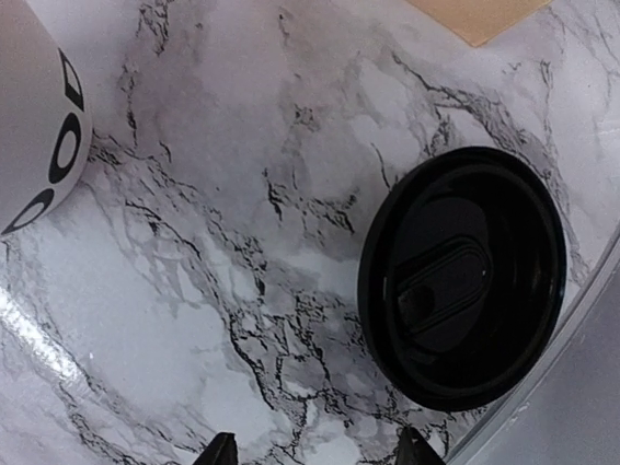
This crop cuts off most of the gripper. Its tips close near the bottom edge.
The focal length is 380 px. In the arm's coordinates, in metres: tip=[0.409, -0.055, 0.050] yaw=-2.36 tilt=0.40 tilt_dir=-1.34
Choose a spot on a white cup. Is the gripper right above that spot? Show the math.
White cup: pixel (31, 119)
Spot straight below the gripper: (292, 392)
Error right in the image ≈ -0.063 m
Error up in the image ≈ 0.084 m
Image right, in the arm's axes = (cos(yaw), sin(yaw)) = (cos(-2.36), sin(-2.36)) = (-0.710, -0.704)
Image up, in the arm's axes = (-sin(yaw), cos(yaw)) = (0.704, -0.710)
Move = error right × image right + error up × image up = -0.063 × (-0.710, -0.704) + 0.084 × (0.704, -0.710) = (0.104, -0.015) m
New position = tip + move = (0.409, -0.055) + (0.104, -0.015) = (0.513, -0.070) m
Length of the move = √(0.104² + (-0.015)²) = 0.105 m
Lined up (within 0.02 m)? 0.105 ≥ 0.02, so no
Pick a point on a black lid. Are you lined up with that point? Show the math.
Black lid: pixel (461, 276)
Spot straight below the gripper: (292, 392)
Error right in the image ≈ 0.062 m
Error up in the image ≈ 0.040 m
Image right, in the arm's axes = (cos(yaw), sin(yaw)) = (cos(-2.36), sin(-2.36)) = (-0.710, -0.704)
Image up, in the arm's axes = (-sin(yaw), cos(yaw)) = (0.704, -0.710)
Move = error right × image right + error up × image up = 0.062 × (-0.710, -0.704) + 0.040 × (0.704, -0.710) = (-0.016, -0.072) m
New position = tip + move = (0.409, -0.055) + (-0.016, -0.072) = (0.393, -0.127) m
Length of the move = √((-0.016)² + (-0.072)²) = 0.074 m
Lined up (within 0.02 m)? 0.074 ≥ 0.02, so no
